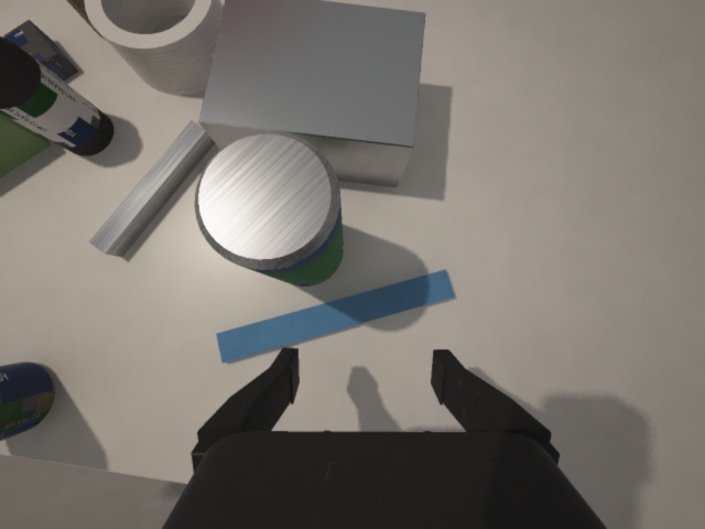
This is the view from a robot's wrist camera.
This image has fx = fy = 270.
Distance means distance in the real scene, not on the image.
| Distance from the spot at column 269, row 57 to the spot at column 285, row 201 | 14.2 centimetres |
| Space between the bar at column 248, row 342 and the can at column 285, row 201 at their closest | 1.7 centimetres |
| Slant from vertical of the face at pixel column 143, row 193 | 90 deg |
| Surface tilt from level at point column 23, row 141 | 90 deg |
